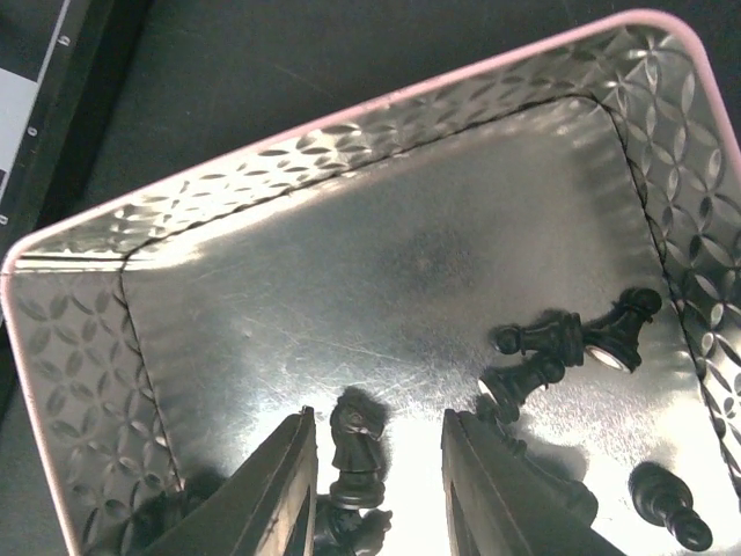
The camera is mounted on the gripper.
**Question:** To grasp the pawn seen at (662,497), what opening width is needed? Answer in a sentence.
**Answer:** Width-wise, the pawn seen at (662,497) comes in at 1.3 cm.

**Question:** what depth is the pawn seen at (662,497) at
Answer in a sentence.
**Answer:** The estimated depth of the pawn seen at (662,497) from the camera is 12.4 cm.

